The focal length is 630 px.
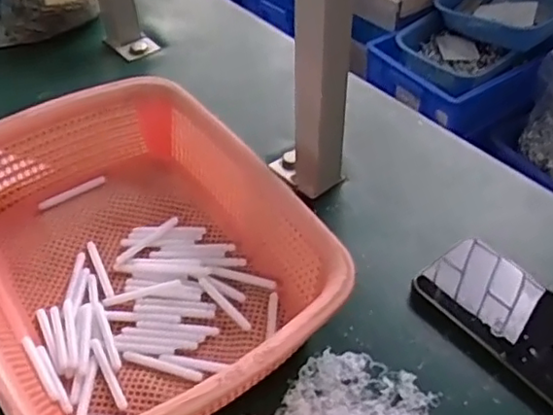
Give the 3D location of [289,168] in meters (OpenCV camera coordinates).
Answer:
(0.012, -0.035, 0.562)

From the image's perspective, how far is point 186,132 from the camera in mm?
519

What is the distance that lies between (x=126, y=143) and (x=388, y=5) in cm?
101.8

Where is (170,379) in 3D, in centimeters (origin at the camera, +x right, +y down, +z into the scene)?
(-7.0, 11.5, 41.8)

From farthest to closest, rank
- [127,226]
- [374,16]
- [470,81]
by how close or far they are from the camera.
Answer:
[374,16] → [470,81] → [127,226]

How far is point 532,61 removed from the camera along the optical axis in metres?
1.31

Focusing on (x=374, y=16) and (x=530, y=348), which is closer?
(x=530, y=348)

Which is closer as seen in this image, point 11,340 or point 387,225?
point 11,340

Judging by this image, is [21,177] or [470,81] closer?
[21,177]

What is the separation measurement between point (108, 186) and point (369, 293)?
243 millimetres

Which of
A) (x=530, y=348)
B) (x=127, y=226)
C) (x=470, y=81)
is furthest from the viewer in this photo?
(x=470, y=81)

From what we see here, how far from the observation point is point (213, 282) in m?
0.47

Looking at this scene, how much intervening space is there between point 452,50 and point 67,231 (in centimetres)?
112.0

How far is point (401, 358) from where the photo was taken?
428 mm

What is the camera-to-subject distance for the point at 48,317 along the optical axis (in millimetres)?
459

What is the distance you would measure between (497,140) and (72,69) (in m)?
0.97

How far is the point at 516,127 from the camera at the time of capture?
4.393 feet

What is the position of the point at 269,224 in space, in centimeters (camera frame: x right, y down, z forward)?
(-0.5, 1.3, 46.6)

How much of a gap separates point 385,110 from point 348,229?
0.16 m

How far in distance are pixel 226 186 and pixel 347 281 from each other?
15.4 centimetres

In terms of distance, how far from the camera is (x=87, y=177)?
549 millimetres

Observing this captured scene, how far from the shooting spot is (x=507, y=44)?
1352mm

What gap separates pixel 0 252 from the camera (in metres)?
0.50
